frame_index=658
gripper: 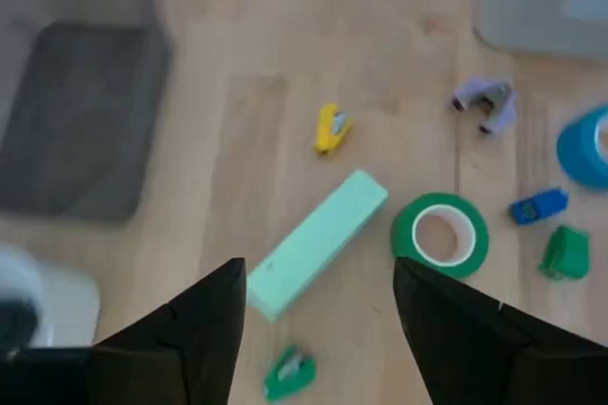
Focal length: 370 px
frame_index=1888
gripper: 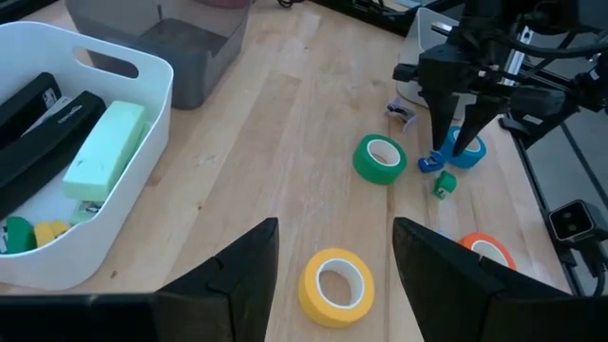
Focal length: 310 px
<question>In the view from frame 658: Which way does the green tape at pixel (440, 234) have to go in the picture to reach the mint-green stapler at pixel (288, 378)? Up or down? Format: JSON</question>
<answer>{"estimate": "down"}</answer>
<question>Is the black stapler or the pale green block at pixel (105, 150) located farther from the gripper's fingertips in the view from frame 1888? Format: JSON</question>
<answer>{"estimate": "black stapler"}</answer>
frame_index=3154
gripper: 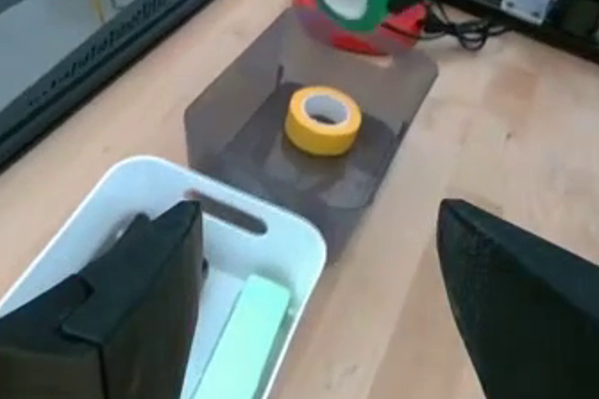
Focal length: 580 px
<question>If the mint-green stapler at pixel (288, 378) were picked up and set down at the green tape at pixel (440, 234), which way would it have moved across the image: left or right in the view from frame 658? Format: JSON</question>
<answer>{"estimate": "right"}</answer>
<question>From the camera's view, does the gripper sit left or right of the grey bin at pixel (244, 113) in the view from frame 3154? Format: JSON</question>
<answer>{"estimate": "right"}</answer>
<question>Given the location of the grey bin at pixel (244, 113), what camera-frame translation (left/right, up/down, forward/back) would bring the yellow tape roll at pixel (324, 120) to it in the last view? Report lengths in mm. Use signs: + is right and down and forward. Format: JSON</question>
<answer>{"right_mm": -69, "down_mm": -6, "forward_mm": -3}</answer>
